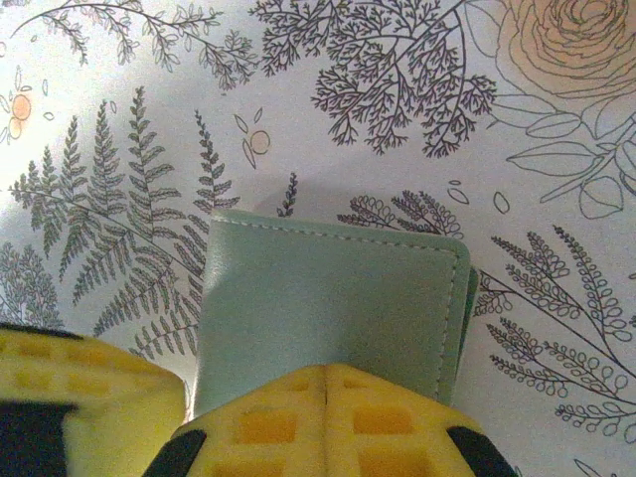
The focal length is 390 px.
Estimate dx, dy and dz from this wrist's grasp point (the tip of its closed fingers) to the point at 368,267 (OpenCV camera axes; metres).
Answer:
(0.010, -0.028, 0.001)

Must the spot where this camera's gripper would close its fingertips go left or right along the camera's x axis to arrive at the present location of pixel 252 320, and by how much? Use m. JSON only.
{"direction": "left", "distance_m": 0.020}

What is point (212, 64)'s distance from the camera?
128mm

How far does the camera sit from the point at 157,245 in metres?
0.141

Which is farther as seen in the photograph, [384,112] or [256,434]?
[384,112]

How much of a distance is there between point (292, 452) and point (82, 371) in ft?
0.239

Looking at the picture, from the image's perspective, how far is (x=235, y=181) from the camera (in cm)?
12.7

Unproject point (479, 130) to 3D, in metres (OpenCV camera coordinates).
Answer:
(0.040, -0.027, 0.097)

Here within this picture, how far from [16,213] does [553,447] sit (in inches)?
8.70

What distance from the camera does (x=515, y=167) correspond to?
9.4cm

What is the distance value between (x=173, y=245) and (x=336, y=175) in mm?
66

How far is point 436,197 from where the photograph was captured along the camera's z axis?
0.102 m

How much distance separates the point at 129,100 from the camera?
144mm

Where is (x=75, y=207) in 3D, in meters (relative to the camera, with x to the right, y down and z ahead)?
(-0.102, -0.013, 0.159)

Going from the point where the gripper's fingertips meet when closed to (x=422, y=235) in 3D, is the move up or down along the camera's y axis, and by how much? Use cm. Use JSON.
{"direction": "up", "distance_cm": 3.6}

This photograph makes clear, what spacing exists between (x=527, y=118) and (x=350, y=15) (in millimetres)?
56

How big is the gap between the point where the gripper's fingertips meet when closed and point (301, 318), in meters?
0.018

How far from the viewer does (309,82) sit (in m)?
0.115

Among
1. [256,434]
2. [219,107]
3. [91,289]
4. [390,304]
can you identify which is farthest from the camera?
[91,289]

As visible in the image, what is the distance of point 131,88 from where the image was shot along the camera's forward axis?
0.143 m

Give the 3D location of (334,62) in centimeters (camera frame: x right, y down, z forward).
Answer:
(0.4, -5.1, 11.1)

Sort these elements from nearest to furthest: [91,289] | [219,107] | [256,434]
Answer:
[256,434] → [219,107] → [91,289]

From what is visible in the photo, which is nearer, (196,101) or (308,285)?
(308,285)

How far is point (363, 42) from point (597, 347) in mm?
97

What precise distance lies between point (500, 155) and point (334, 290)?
53 mm

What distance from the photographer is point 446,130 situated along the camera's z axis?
100 millimetres

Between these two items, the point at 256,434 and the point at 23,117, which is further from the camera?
the point at 23,117
